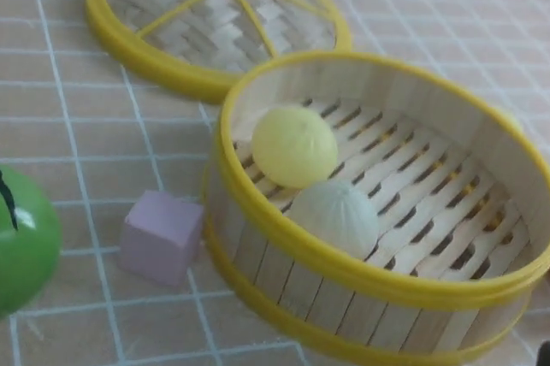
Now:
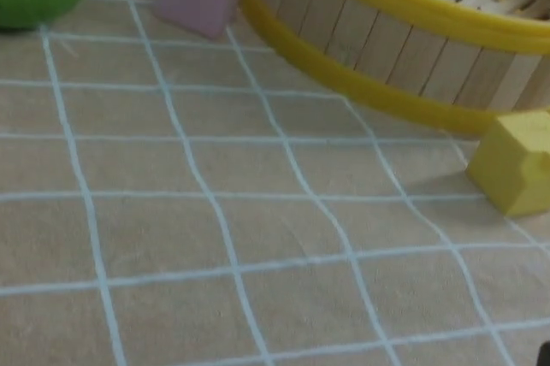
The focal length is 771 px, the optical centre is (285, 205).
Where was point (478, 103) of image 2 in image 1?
[423, 349]
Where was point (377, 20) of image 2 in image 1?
[323, 287]
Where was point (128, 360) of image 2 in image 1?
out of view
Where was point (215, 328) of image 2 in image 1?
out of view
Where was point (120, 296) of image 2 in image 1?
out of view
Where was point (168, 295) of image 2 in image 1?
out of view
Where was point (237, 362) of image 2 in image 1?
out of view
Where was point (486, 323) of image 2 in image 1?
out of view
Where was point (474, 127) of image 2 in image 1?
out of view
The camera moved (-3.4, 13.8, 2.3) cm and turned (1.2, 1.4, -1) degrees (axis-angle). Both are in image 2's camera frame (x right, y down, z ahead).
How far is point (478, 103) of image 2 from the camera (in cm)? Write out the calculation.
In image 1: (423, 349)
Lens distortion: small
With the camera's turn undone = (423, 349) rotated by (-1.2, -1.4, 1) degrees = (402, 367)
Parallax in y = 367 - 103 = 264 px
Pixels from centre = 367 - 205 = 162 px
Depth = (focal length * move down - pixels from centre * move ahead) / parallax = (771 * 13.8 - 162 * 2.3) / 264 = (10639.8 - 372.6) / 264 = 10267.2 / 264 = 38.9 cm
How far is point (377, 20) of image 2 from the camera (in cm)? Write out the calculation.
In image 1: (323, 287)
Lens distortion: small
With the camera's turn undone = (323, 287) rotated by (-1.2, -1.4, 1) degrees = (303, 304)
Parallax in y = 304 - 20 = 284 px
Pixels from centre = 304 - 205 = 99 px
Depth = (focal length * move down - pixels from centre * move ahead) / parallax = (771 * 13.8 - 99 * 2.3) / 284 = (10639.8 - 227.7) / 284 = 10412.1 / 284 = 36.7 cm
